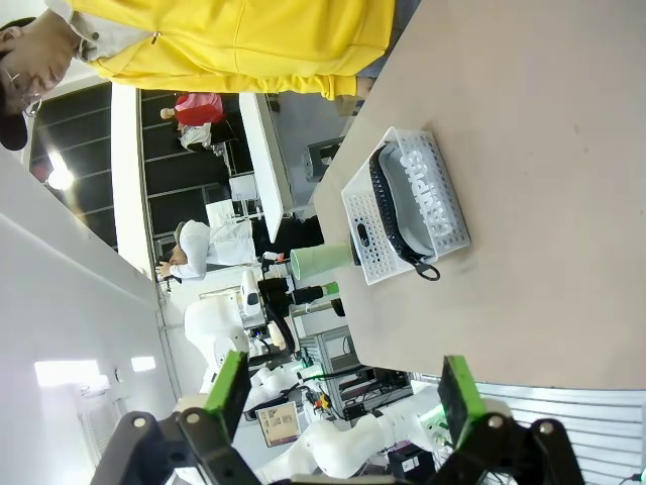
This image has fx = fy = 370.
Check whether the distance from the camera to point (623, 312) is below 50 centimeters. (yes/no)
Yes.
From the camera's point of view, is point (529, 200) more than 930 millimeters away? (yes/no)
No.
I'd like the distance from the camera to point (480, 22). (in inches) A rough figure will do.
It's about 15 inches away.
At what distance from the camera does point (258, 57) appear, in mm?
The camera is 584 millimeters from point (258, 57).
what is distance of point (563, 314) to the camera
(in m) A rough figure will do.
I'd say 0.36 meters.
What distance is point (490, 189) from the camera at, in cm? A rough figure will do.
Around 45 centimeters.
